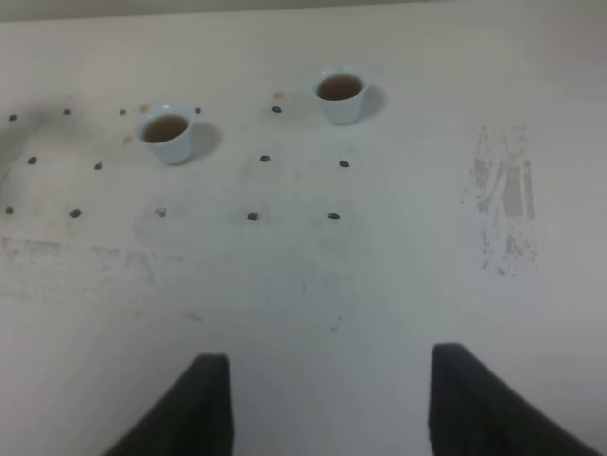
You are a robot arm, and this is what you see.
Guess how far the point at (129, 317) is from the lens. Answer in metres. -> About 0.451 metres.
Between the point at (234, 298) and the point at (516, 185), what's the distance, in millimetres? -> About 251 millimetres.
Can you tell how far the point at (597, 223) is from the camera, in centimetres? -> About 44.3 centimetres.
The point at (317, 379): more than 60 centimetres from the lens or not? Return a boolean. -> False
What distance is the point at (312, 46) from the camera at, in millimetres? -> About 663 millimetres.
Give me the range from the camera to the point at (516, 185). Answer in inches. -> About 18.9 inches.
